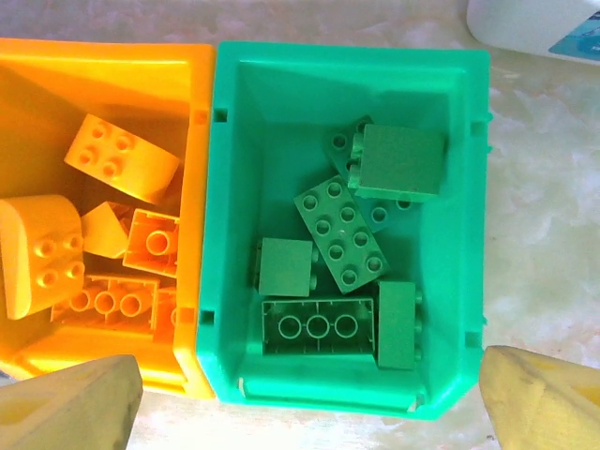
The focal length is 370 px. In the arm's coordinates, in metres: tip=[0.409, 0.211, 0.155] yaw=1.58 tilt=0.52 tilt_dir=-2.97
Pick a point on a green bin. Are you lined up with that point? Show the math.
Green bin: at (235, 187)
Going straight down, the gripper lands at: (327, 305)
Gap right in the picture ≈ -0.038 m
Gap up in the picture ≈ 0.061 m
Picture right, in the arm's axes = (cos(yaw), sin(yaw)) = (cos(1.58), sin(1.58)) = (-0.009, 1.000)
Picture up, in the arm's axes = (-sin(yaw), cos(yaw)) = (-1.000, -0.009)
Move = gap right × picture right + gap up × picture up = -0.038 × (-0.009, 1.000) + 0.061 × (-1.000, -0.009) = (-0.061, -0.039) m
New position = tip + move = (0.409, 0.211) + (-0.061, -0.039) = (0.348, 0.172) m
Distance to move = √((-0.061)² + (-0.039)²) = 0.072 m
Lined up (within 0.02 m)? 0.072 ≥ 0.02, so no
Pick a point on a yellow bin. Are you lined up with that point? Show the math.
Yellow bin: at (198, 141)
Going straight down, the gripper lands at: (327, 305)
Gap right in the picture ≈ -0.053 m
Gap up in the picture ≈ 0.081 m
Picture right, in the arm's axes = (cos(yaw), sin(yaw)) = (cos(1.58), sin(1.58)) = (-0.009, 1.000)
Picture up, in the arm's axes = (-sin(yaw), cos(yaw)) = (-1.000, -0.009)
Move = gap right × picture right + gap up × picture up = -0.053 × (-0.009, 1.000) + 0.081 × (-1.000, -0.009) = (-0.081, -0.054) m
New position = tip + move = (0.409, 0.211) + (-0.081, -0.054) = (0.328, 0.157) m
Distance to move = √((-0.081)² + (-0.054)²) = 0.097 m
Lined up (within 0.02 m)? 0.097 ≥ 0.02, so no
